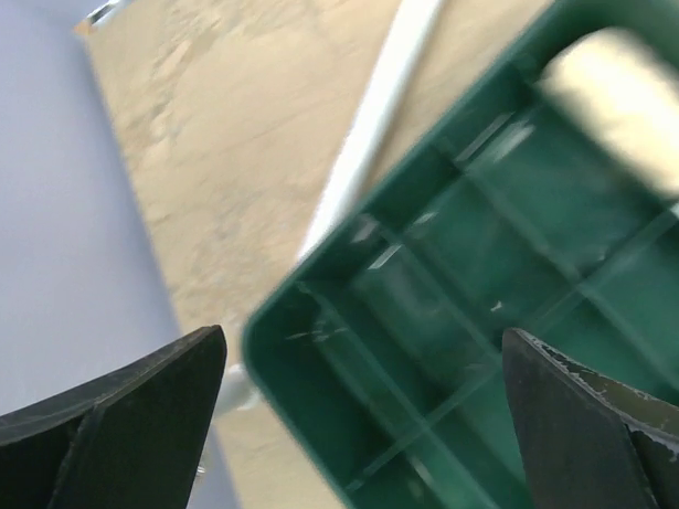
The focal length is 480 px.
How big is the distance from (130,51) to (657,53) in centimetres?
43.5

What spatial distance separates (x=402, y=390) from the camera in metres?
0.287

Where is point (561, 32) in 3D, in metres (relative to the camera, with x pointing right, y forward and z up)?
(0.118, 0.243, 0.118)

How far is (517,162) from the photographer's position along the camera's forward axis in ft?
1.029

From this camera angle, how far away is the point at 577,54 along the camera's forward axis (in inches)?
9.61

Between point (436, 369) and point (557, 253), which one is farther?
point (436, 369)

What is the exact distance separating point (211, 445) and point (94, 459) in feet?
1.170

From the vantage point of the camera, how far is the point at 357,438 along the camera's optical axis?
0.324 metres

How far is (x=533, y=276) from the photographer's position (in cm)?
31.0

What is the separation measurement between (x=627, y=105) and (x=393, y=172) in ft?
0.423

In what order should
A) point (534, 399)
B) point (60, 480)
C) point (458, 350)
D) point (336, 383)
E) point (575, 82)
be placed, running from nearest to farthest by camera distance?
point (60, 480), point (534, 399), point (575, 82), point (458, 350), point (336, 383)

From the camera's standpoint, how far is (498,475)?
29.5 centimetres

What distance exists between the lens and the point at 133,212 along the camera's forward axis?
1.514 ft

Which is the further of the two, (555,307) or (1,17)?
(1,17)

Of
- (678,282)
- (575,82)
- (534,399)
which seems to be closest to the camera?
(534,399)

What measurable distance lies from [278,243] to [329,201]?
0.219ft

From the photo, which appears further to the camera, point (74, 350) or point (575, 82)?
point (74, 350)

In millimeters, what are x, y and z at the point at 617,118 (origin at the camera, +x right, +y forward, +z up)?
(149, 241, 73)

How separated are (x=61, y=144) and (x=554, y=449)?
0.462 meters

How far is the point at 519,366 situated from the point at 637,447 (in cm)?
5.7

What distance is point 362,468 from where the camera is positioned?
30.1cm

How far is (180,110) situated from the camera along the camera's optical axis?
1.434 ft

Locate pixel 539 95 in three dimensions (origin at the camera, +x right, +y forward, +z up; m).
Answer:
(0.124, 0.285, 0.099)
